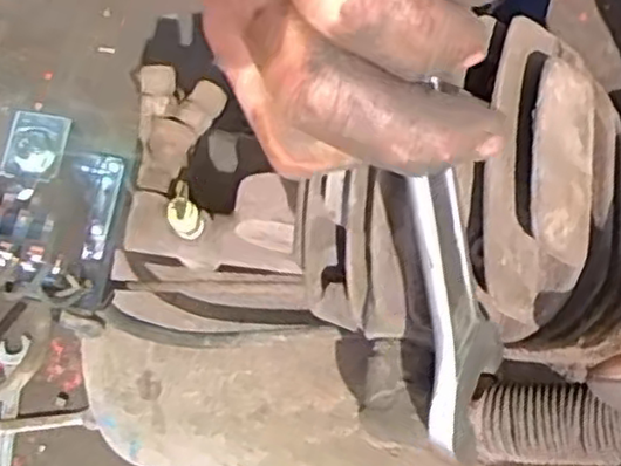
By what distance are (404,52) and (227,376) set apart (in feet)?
1.496

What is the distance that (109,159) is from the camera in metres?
0.475

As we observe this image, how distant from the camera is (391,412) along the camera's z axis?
270mm

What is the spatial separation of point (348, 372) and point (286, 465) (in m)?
0.102

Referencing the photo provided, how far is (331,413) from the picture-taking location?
59.8 cm

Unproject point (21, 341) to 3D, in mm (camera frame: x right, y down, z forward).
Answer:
(-363, 136, 1042)

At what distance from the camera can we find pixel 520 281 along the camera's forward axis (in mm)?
262

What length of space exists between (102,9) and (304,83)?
1.027 m

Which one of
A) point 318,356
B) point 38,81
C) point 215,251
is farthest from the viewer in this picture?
point 38,81

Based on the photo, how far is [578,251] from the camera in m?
0.261

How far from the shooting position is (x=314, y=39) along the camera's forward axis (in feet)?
0.591

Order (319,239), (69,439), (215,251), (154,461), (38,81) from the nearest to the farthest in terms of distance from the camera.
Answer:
1. (319,239)
2. (215,251)
3. (154,461)
4. (69,439)
5. (38,81)

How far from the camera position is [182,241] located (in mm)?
525

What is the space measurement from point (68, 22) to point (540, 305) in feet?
3.306

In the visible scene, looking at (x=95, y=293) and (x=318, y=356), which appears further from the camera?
(x=318, y=356)

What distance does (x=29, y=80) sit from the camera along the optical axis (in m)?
1.113

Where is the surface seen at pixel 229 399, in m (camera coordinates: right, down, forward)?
(-0.060, 0.123, 0.607)

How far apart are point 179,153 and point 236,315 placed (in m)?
0.128

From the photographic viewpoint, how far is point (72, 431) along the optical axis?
100.6cm

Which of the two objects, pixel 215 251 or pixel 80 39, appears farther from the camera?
pixel 80 39

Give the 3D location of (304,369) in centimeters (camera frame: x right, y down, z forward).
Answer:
(-0.4, 9.8, 58.6)

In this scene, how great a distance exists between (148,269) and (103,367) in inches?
3.16

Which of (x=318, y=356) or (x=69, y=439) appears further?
(x=69, y=439)
